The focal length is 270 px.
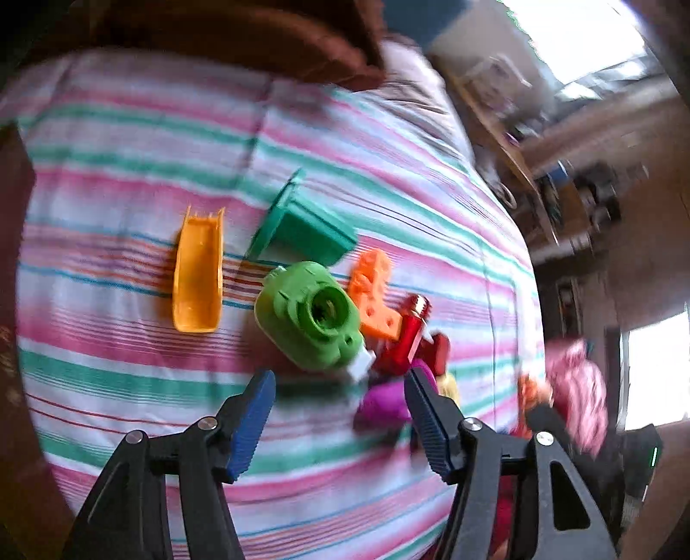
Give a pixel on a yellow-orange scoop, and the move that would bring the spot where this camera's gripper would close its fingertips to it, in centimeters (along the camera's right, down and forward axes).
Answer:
(199,275), offset (-7.1, -4.7, -0.9)

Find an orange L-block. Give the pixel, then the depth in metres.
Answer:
(372, 297), 0.182 metres

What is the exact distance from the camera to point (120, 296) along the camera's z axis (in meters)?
0.11

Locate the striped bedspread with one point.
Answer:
(129, 129)

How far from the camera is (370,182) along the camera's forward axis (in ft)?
0.78

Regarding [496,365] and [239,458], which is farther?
[496,365]

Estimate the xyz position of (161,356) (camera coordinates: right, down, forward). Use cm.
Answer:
(-9.5, 3.0, 11.7)

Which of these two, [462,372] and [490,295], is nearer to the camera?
[462,372]

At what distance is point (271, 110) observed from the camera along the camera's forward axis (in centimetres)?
19.0

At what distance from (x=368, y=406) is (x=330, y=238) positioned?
11.2 cm

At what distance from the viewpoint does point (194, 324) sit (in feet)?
0.39

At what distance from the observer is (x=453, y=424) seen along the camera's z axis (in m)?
0.07

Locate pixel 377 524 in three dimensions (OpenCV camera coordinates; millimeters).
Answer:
(32, 183, 157)

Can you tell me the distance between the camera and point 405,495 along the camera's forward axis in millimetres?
178

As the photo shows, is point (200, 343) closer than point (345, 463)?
Yes

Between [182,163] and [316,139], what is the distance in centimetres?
12.5

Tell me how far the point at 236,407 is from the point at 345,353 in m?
0.08

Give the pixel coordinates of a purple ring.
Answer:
[385, 405]

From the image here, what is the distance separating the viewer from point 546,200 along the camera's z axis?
112.6cm

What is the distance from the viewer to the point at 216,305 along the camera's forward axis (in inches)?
4.83

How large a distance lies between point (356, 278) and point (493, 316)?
244 millimetres
